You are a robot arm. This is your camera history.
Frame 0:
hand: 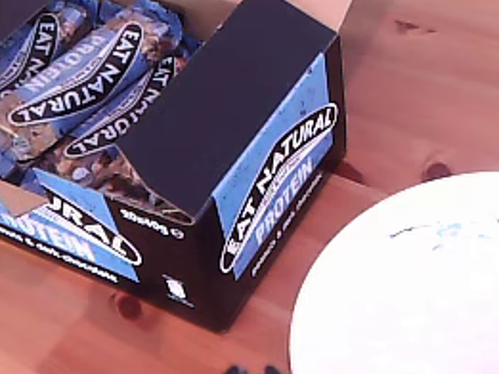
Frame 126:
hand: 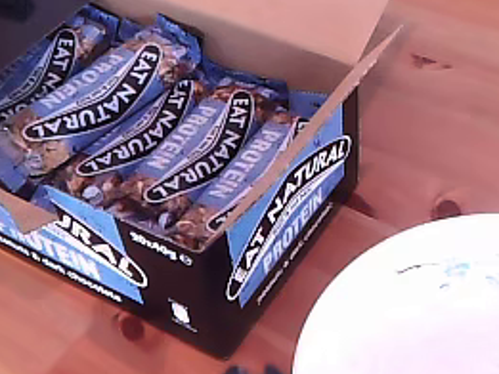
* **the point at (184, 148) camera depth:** 46.1 cm
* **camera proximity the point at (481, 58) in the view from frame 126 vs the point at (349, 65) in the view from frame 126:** the point at (349, 65) in the view from frame 126
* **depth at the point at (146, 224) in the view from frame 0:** 38.9 cm
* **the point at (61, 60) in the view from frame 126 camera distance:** 51.6 cm
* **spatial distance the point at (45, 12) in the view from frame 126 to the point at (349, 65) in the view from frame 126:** 19.5 cm
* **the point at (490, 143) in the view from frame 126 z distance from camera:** 51.5 cm
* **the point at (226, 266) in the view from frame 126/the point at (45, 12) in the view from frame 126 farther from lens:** the point at (45, 12) in the view from frame 126
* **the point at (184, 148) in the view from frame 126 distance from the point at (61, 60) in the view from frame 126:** 10.9 cm
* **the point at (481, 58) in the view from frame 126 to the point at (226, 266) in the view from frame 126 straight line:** 26.9 cm
